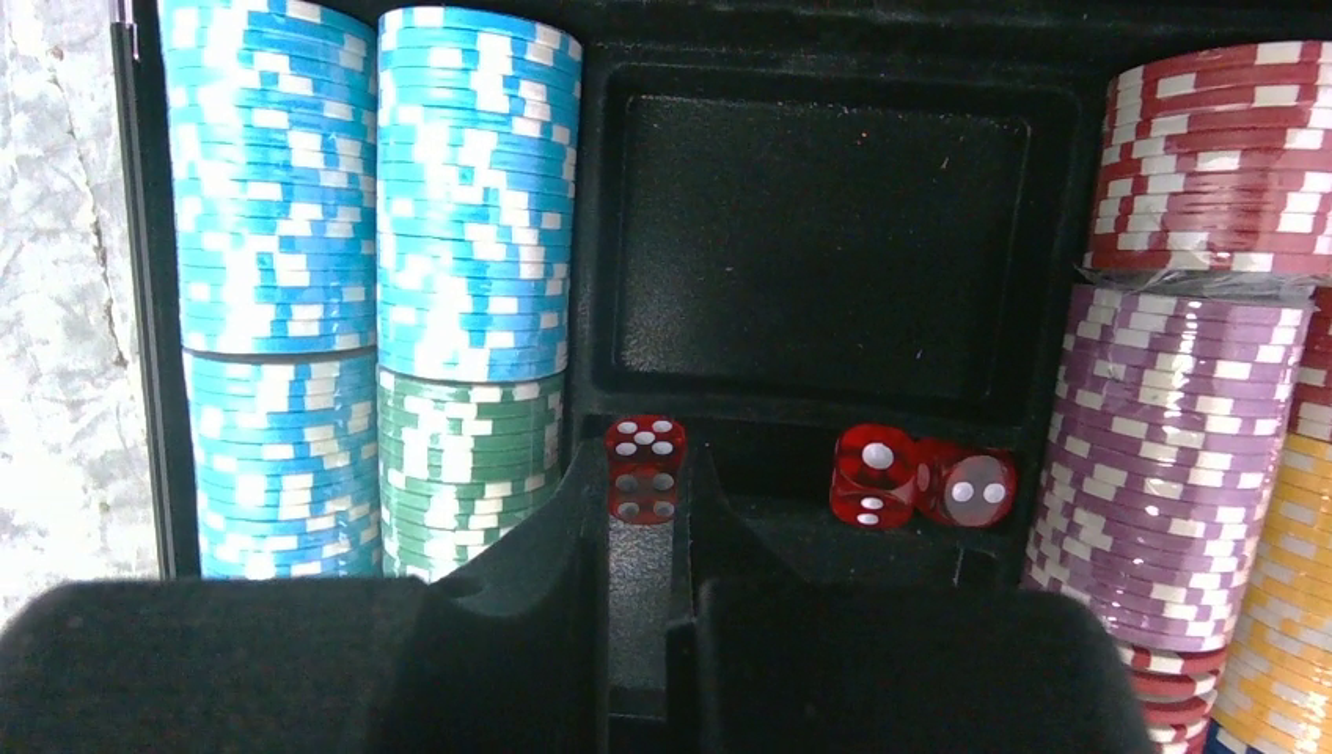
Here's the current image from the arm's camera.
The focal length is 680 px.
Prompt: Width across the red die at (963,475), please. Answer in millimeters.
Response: It measures about 20 mm.

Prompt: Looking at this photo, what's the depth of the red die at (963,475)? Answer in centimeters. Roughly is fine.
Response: The depth is 15 cm.

